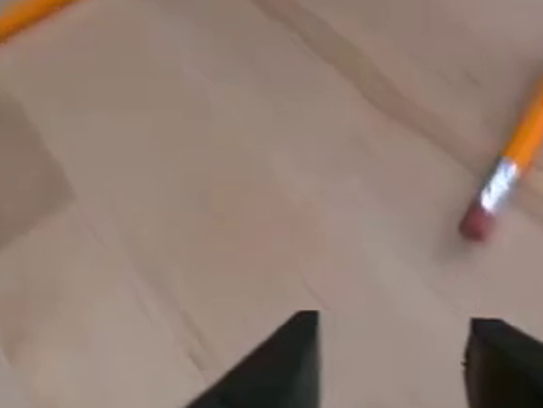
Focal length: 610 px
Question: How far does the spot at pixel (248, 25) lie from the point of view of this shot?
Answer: Looks like 20.7 centimeters.

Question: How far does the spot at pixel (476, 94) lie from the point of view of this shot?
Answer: Looks like 16.6 centimeters.

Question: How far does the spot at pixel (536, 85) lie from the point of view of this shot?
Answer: Looks like 16.1 centimeters.

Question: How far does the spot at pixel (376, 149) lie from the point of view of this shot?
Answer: Looks like 16.6 centimeters.

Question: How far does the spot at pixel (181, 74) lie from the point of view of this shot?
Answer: Looks like 20.4 centimeters.

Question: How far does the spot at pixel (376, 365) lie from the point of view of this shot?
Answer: Looks like 13.5 centimeters.

